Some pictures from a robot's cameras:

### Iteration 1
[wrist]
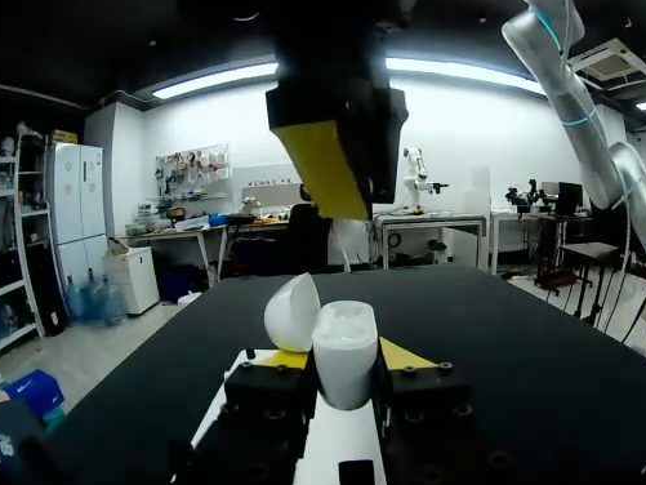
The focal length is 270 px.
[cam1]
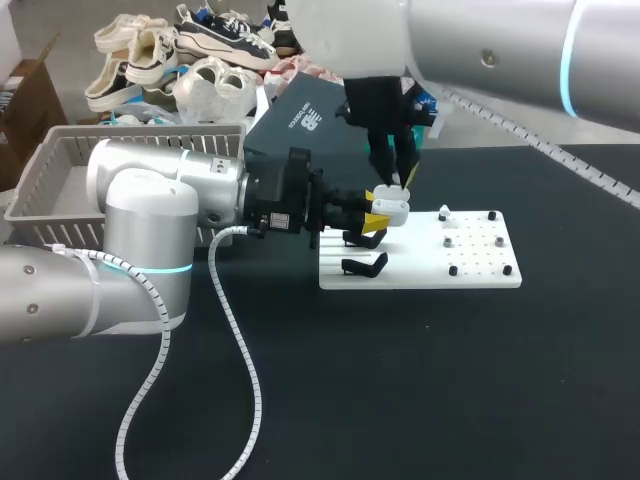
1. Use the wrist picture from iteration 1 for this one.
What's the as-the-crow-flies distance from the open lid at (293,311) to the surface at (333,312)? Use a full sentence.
The surface at (333,312) lies at a distance from the open lid at (293,311) of about 0.02 metres.

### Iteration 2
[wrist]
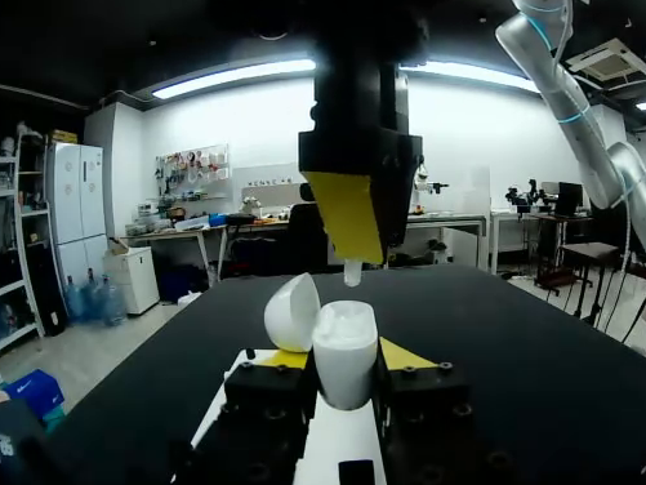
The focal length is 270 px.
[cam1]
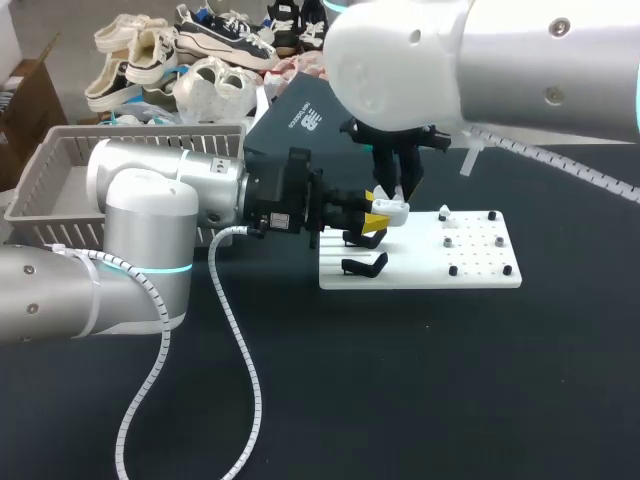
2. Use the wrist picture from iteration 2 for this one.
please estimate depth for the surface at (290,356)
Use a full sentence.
The camera is separated from the surface at (290,356) by 0.10 metres.
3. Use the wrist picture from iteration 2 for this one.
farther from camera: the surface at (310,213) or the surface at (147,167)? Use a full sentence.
For the surface at (310,213) versus the surface at (147,167), the deeper object is the surface at (147,167).
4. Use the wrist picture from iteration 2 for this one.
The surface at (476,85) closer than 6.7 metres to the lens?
yes
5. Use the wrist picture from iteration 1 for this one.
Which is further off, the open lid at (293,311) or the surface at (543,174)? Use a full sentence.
Of the open lid at (293,311) and the surface at (543,174), the camera is farther from the surface at (543,174).
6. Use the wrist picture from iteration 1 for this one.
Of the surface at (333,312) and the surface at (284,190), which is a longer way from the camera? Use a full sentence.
As for the surface at (333,312) and the surface at (284,190), the farther away is the surface at (284,190).
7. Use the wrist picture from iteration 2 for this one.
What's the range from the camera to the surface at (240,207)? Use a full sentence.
Looking through the camera, the surface at (240,207) is about 3.11 metres away.
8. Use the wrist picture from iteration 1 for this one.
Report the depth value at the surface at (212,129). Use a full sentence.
The camera sees the surface at (212,129) at a depth of 3.03 metres.
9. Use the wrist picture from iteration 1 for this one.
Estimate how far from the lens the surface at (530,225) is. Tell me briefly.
The camera depth at the surface at (530,225) is 2.91 metres.
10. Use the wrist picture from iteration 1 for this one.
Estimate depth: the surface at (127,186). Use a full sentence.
The estimated depth of the surface at (127,186) from the camera is 2.85 metres.
